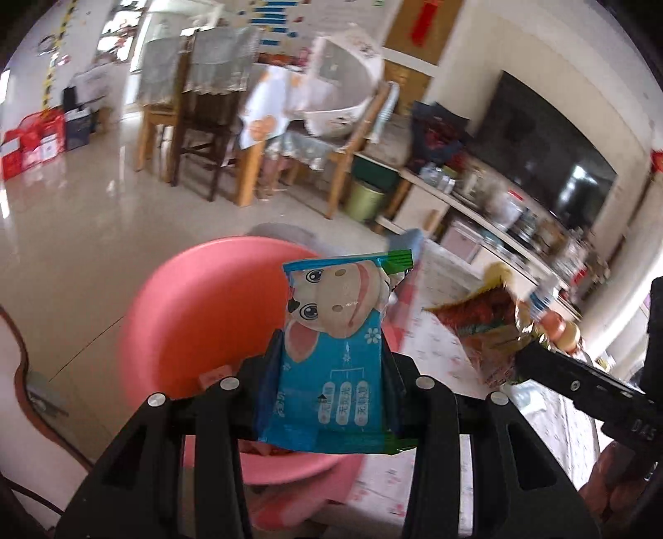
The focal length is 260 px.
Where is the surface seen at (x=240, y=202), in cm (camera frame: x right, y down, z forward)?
(-47.5, -37.3, 129.7)

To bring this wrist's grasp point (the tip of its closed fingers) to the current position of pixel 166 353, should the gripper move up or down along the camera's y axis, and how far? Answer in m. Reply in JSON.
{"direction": "down", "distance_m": 0.038}

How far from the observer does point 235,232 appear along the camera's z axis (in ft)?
3.713

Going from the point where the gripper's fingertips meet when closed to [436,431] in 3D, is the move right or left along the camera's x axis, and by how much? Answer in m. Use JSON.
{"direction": "right", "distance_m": 0.029}

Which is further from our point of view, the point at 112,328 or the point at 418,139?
the point at 418,139

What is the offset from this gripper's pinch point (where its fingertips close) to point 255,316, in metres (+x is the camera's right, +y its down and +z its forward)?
(-0.084, 0.018, 0.153)

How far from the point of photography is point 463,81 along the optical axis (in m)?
1.141

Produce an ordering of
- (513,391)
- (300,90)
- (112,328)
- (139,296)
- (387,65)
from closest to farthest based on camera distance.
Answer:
(139,296), (513,391), (112,328), (300,90), (387,65)

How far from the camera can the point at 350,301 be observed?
108 millimetres

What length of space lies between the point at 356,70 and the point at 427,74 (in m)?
0.664

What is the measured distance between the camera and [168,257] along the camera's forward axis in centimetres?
87.7

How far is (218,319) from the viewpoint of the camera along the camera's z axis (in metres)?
0.256

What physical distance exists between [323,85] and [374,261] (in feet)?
4.499

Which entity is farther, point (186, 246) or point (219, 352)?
point (186, 246)

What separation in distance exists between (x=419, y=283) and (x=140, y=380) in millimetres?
398

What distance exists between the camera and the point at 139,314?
0.141 meters

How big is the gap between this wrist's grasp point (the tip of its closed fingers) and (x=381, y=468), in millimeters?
137

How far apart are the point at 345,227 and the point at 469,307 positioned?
1434 millimetres

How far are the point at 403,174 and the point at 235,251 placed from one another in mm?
1362

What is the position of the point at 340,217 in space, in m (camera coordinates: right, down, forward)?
(0.085, -0.344, 1.613)

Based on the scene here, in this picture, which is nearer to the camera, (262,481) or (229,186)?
(262,481)

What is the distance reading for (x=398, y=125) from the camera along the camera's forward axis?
4.490ft

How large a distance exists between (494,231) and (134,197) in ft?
6.928

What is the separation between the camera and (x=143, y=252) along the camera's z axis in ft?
2.767

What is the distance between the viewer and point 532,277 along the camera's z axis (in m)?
1.292

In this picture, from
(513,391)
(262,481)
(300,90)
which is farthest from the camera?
(300,90)

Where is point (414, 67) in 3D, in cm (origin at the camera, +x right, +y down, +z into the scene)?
(57.8, -135.6, 122.0)
